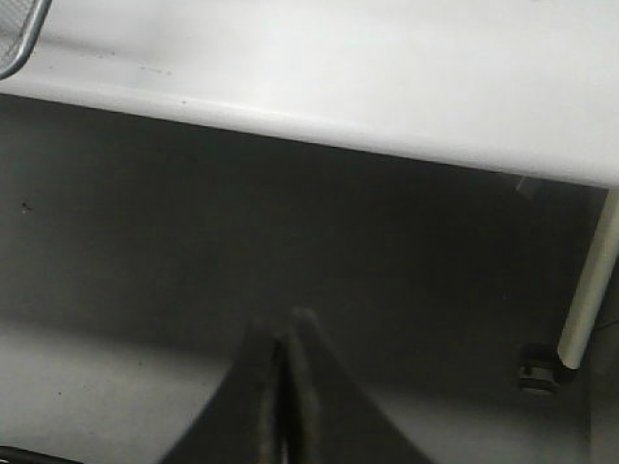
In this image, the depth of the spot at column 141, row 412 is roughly 102.7 cm.
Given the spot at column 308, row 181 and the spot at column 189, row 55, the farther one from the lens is the spot at column 308, row 181.
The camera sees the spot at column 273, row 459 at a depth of 7.3 cm.
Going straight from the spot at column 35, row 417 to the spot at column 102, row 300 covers 20.3 cm.
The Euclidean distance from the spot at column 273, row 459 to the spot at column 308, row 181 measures 108.3 cm.
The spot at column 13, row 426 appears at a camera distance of 100.9 cm.
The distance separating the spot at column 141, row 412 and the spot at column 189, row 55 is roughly 76.0 cm.
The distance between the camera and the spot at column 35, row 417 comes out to 101.6 cm.
